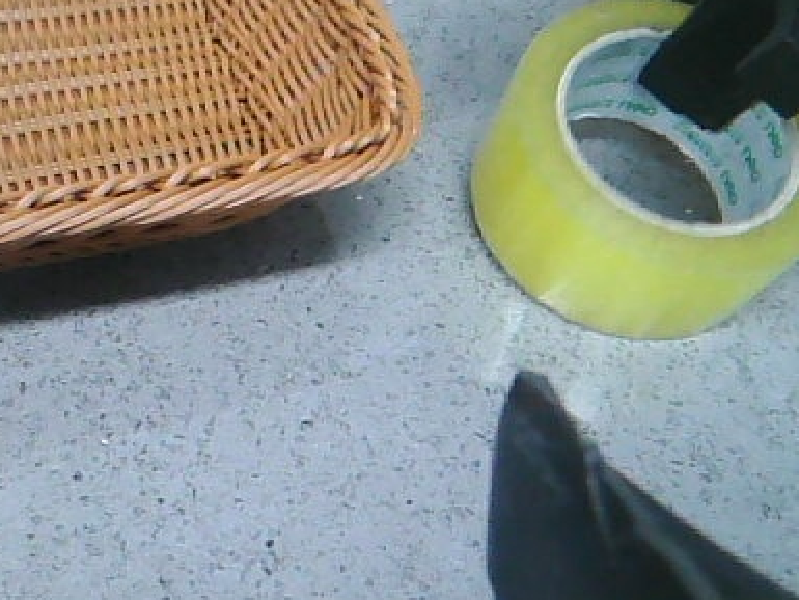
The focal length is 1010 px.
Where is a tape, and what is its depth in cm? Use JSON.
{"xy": [627, 270], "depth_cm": 31.8}
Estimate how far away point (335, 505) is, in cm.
30.3
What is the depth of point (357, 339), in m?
0.340
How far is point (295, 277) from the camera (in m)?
0.353
